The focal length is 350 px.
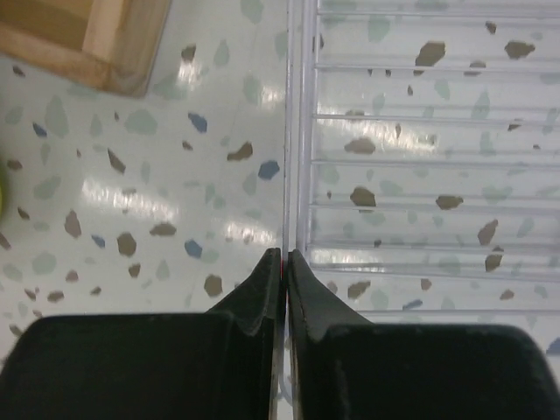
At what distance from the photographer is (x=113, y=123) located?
23.1 centimetres

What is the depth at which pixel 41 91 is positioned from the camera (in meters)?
0.23

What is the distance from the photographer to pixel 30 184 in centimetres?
24.1

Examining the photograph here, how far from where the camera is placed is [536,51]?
0.22m

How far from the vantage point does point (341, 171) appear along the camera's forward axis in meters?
0.24

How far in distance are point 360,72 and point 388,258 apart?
134mm

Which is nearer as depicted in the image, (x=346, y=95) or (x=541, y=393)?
(x=541, y=393)

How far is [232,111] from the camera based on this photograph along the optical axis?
230mm

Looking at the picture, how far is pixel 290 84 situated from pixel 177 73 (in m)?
0.07

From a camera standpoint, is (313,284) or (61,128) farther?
(61,128)

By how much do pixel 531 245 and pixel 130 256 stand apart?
30.3 centimetres

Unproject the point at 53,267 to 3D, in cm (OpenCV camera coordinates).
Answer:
(-17.7, 3.9, 25.8)

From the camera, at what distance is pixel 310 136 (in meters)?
0.23

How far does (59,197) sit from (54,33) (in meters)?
0.11

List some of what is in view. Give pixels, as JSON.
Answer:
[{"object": "clear dish rack", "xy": [421, 176]}]

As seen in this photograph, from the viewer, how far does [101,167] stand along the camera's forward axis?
23.9 cm

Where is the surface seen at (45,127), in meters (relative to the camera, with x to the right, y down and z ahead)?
(-0.164, -0.060, 0.231)
